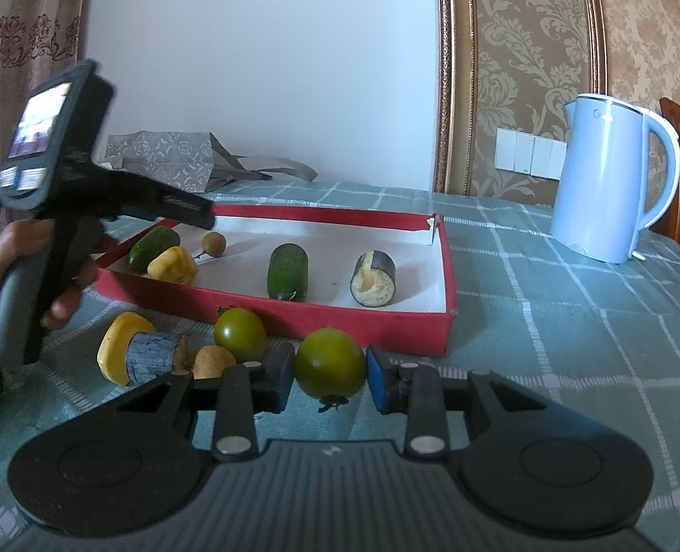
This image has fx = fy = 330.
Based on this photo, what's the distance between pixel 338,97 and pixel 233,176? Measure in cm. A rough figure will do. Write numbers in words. thirty-three centimetres
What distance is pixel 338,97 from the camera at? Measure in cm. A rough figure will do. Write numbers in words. seventy-three centimetres
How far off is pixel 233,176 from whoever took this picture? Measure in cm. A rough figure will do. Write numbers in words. sixty-six centimetres
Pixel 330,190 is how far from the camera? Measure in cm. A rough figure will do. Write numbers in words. sixty centimetres
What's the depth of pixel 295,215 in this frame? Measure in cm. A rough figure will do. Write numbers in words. thirty-nine centimetres
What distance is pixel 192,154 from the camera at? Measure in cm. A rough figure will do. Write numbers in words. fifty-five centimetres
